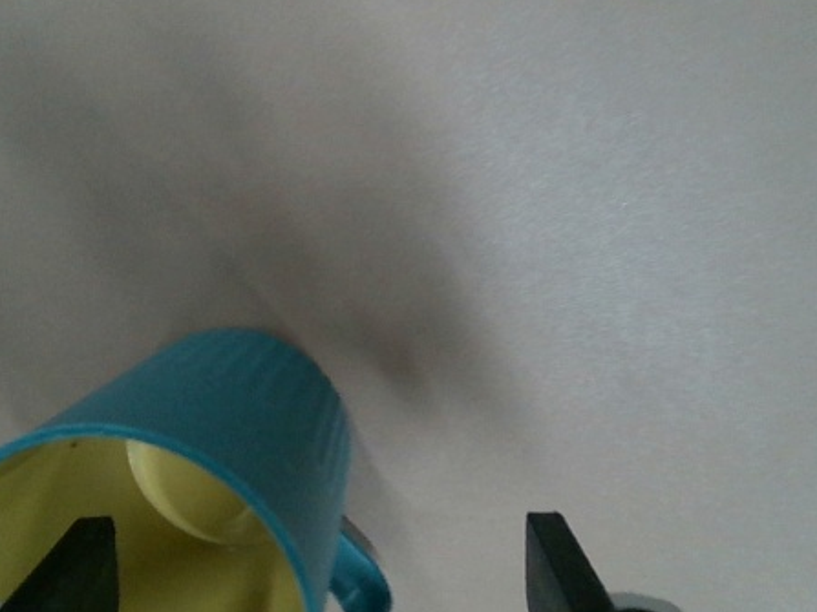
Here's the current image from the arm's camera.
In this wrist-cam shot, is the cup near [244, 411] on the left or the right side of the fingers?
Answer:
left
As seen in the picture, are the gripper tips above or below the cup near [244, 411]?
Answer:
below
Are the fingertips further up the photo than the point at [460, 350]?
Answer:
no
